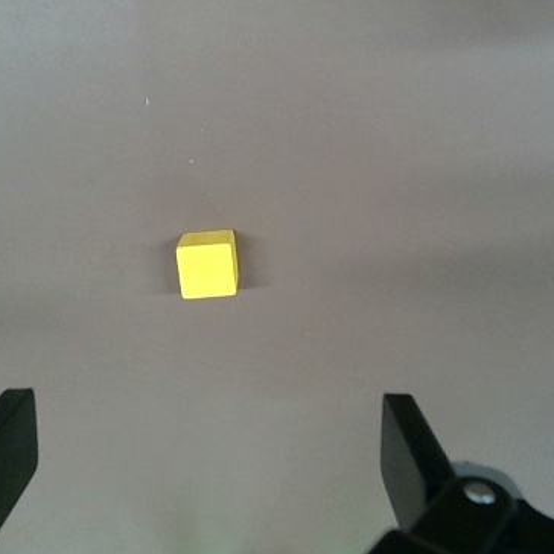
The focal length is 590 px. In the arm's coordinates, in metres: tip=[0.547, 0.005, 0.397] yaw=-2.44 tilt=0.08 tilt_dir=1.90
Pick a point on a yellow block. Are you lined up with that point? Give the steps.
Yellow block: at (204, 253)
Spot straight below the gripper: (249, 176)
Offset right in the picture ≈ -0.039 m
Offset up in the picture ≈ -0.060 m
Picture right, in the arm's axes = (cos(yaw), sin(yaw)) = (cos(-2.44), sin(-2.44)) = (-0.764, -0.645)
Picture up, in the arm's axes = (-sin(yaw), cos(yaw)) = (0.645, -0.764)
Move = offset right · picture right + offset up · picture up = -0.039 · (-0.764, -0.645) + (-0.060) · (0.645, -0.764) = (-0.009, 0.071) m
New position = tip + move = (0.547, 0.005) + (-0.009, 0.071) = (0.538, 0.076) m
Distance to move = √((-0.009)² + 0.071²) = 0.072 m
Lined up (within 0.02 m)? 0.072 ≥ 0.02, so no
